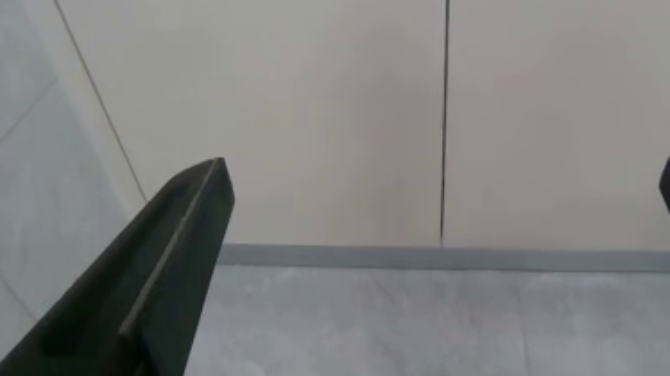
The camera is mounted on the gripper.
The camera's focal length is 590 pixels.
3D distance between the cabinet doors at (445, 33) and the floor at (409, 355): 19 inches
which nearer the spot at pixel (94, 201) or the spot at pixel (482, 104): The spot at pixel (482, 104)
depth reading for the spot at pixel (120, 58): 26 inches
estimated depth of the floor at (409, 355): 33 inches
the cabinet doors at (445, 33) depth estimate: 23 inches
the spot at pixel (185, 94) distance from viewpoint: 27 inches
